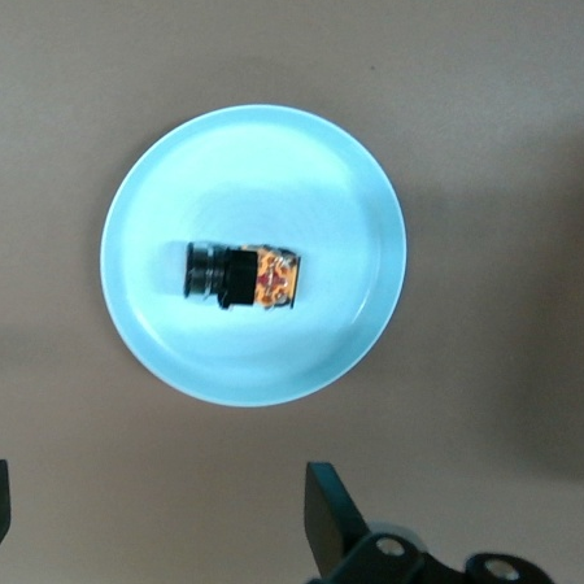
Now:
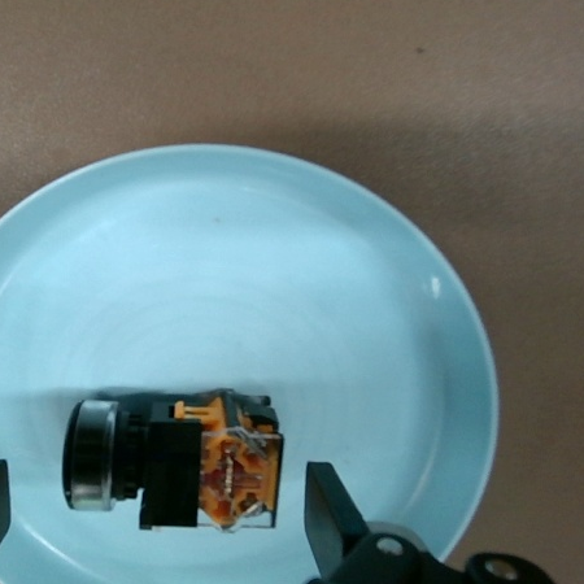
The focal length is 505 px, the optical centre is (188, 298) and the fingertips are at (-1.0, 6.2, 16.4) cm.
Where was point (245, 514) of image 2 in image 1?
[278, 300]
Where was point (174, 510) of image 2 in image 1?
[243, 295]
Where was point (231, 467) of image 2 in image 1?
[272, 274]
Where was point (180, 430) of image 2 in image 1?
[247, 254]
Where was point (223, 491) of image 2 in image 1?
[267, 287]
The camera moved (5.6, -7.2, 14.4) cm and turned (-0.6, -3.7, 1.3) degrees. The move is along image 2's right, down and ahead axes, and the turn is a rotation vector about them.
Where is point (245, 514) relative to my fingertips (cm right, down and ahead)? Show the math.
Match in image 1: (278, 300)
Lens distortion: small
With the camera's turn undone = (278, 300) rotated by (0.6, 3.7, -1.3) degrees = (312, 292)
Parallax in y = 292 - 514 = -222 px
Pixels from centre = 292 - 298 = -6 px
Depth = (focal length · move down - pixels from centre · move ahead) / parallax = (505 · (-7.2) - (-6) · 14.4) / (-222) = (-3636 - (-86.4)) / (-222) = -3549.6 / (-222) = 16.0 cm
Right of the camera = (x - centre x) · depth / focal length = (245 - 188) · 16.0 / 505 = 1.8 cm
Down from the camera = (y - centre y) · depth / focal length = (514 - 298) · 16.0 / 505 = 6.8 cm
From the fingertips = (right, down, depth) - fingertips = (1.8, 6.8, 16.0) - (-1.0, 6.2, 16.4) = (2.8, 0.6, -0.4) cm
Between the fingers? maybe
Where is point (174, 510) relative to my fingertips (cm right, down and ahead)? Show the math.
Match in image 1: (243, 295)
Lens distortion: small
With the camera's turn undone = (243, 295) rotated by (0.6, 3.7, -1.3) degrees = (276, 288)
Parallax in y = 288 - 510 = -222 px
Pixels from centre = 288 - 298 = -10 px
Depth = (focal length · move down - pixels from centre · move ahead) / parallax = (505 · (-7.2) - (-10) · 14.4) / (-222) = (-3636 - (-144)) / (-222) = -3492 / (-222) = 15.7 cm
Right of the camera = (x - centre x) · depth / focal length = (174 - 188) · 15.7 / 505 = -0.4 cm
Down from the camera = (y - centre y) · depth / focal length = (510 - 298) · 15.7 / 505 = 6.6 cm
From the fingertips = (right, down, depth) - fingertips = (-0.4, 6.6, 15.7) - (-1.0, 6.2, 16.4) = (0.6, 0.4, -0.7) cm
Between the fingers? yes
